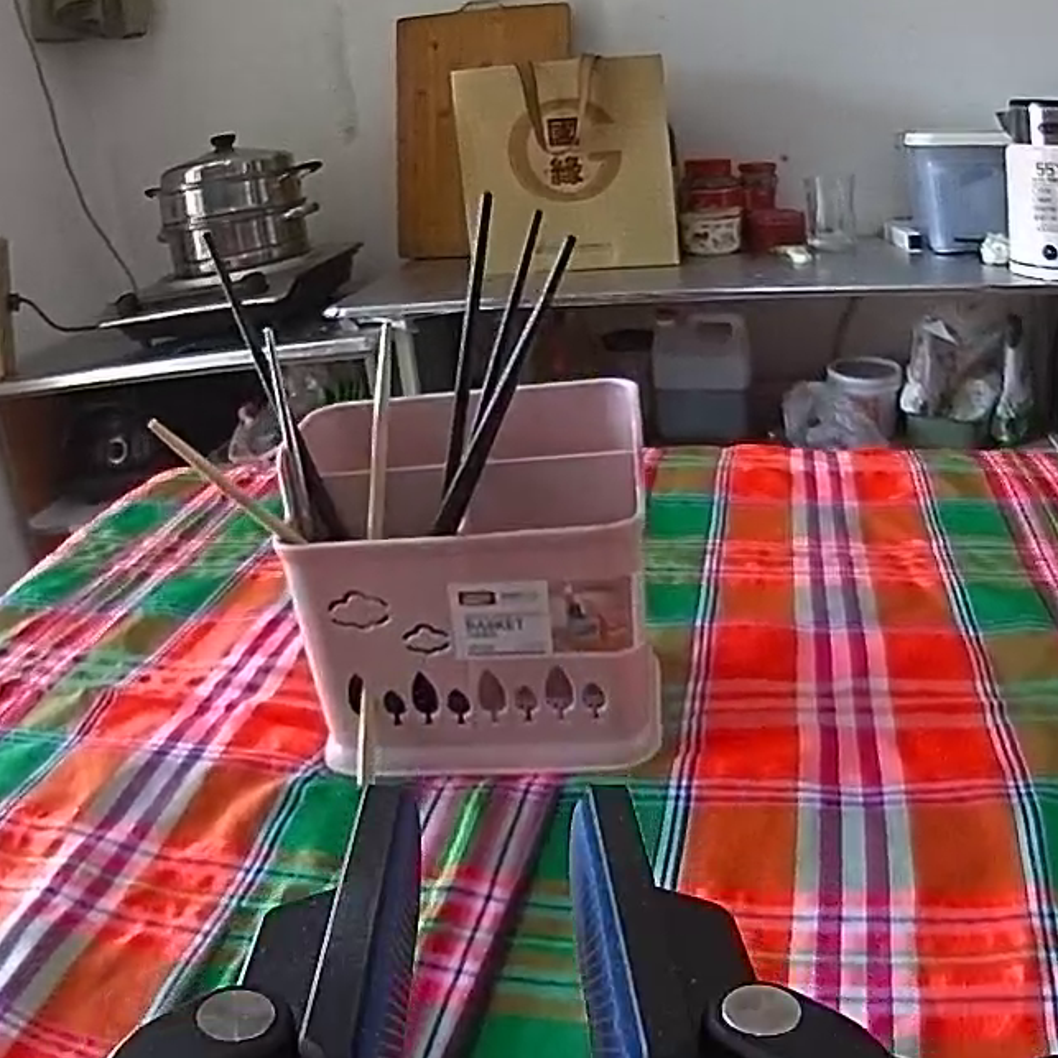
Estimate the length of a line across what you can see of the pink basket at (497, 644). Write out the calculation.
Real size ≈ 14.0 cm
Edge pixels: (291, 597), (641, 573)
Apparent size = √((641 - 291)² + (597 - 573)²) = 351 px
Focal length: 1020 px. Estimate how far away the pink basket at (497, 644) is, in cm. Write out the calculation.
Depth = focal length × real size / apparent size = 1020 × 14.0 / 351 = 40.7 cm
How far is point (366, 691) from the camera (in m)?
0.422
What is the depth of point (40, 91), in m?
1.568
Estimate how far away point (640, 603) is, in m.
0.393
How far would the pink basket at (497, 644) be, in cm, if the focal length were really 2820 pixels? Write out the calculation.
Depth = focal length × real size / apparent size = 2820 × 14.0 / 351 = 112.5 cm
